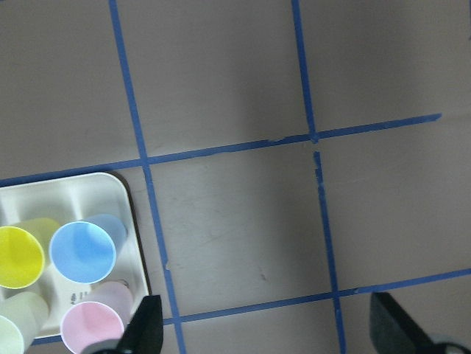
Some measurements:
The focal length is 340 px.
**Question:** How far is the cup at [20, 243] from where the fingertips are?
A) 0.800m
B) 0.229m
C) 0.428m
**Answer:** C

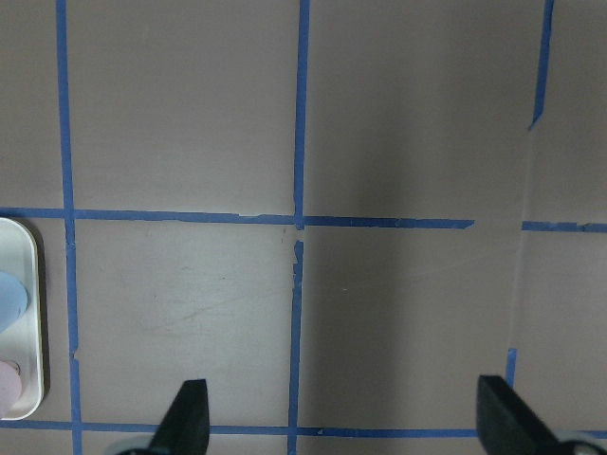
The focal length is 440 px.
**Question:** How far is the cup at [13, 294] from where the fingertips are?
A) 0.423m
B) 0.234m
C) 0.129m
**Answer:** A

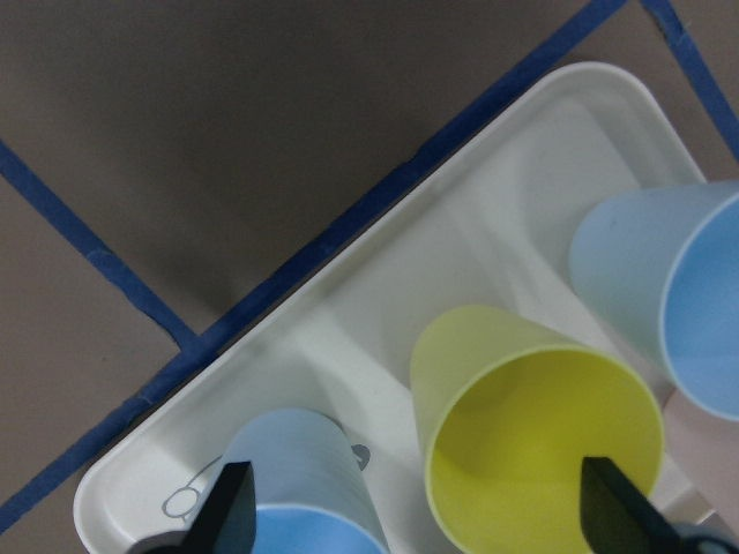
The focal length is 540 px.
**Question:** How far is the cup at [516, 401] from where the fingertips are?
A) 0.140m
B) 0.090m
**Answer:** B

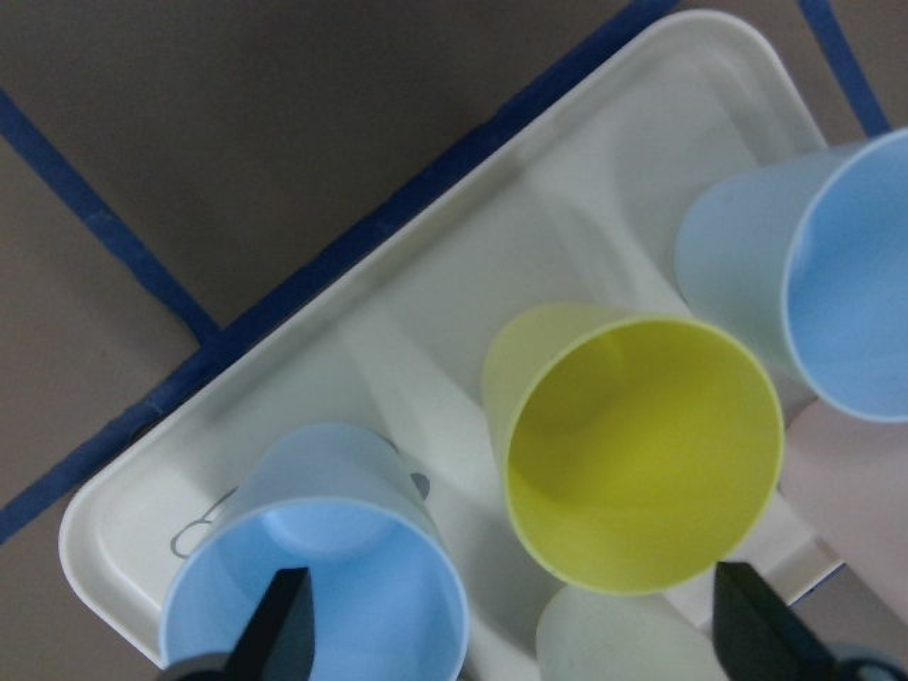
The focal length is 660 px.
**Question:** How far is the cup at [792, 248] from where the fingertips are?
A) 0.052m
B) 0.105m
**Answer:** B

